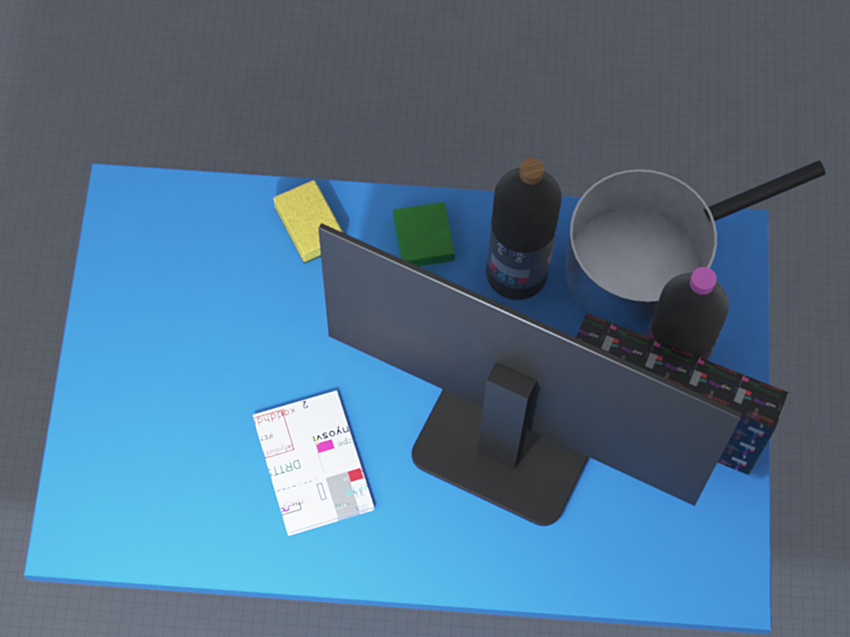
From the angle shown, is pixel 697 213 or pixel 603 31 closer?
pixel 697 213

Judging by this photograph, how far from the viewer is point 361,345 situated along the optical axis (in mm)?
2303

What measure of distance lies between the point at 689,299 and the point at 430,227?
0.46m

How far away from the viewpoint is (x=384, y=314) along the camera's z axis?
7.122 feet

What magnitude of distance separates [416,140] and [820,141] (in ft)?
2.69

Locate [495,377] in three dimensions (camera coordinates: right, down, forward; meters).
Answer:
(0.085, 0.072, 2.126)

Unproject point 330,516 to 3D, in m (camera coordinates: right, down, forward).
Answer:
(-0.125, 0.263, 2.330)

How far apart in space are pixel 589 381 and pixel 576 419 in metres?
0.13

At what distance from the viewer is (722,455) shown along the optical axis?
2352 mm

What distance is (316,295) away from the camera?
2473 millimetres

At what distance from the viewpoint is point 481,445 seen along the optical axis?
7.686ft

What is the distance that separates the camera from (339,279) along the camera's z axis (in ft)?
7.01

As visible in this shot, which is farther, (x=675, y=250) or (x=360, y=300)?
(x=675, y=250)

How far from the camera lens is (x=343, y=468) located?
2356 mm

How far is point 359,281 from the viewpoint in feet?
6.94

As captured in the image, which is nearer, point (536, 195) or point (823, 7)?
point (536, 195)

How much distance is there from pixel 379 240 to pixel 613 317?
352 mm
